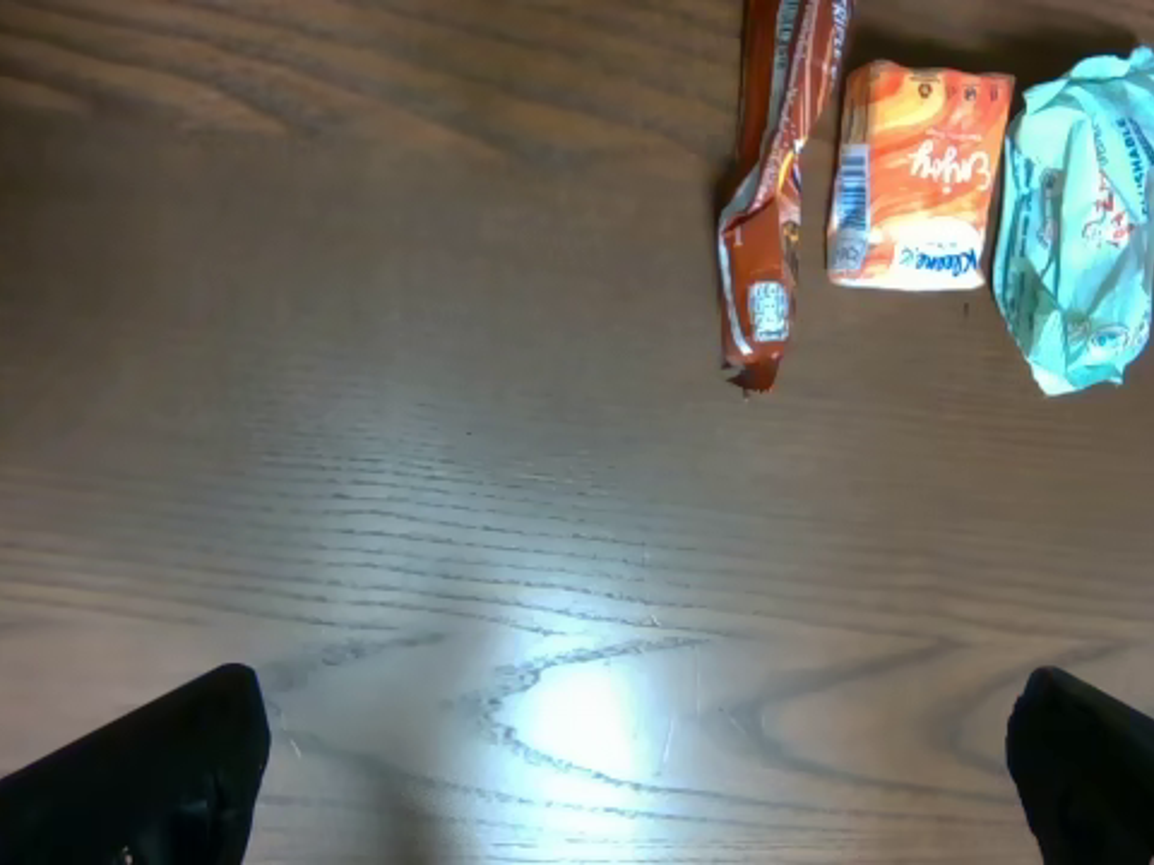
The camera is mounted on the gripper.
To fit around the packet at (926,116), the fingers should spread 5.3 centimetres.
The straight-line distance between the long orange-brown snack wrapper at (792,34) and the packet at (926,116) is 5.2 centimetres.
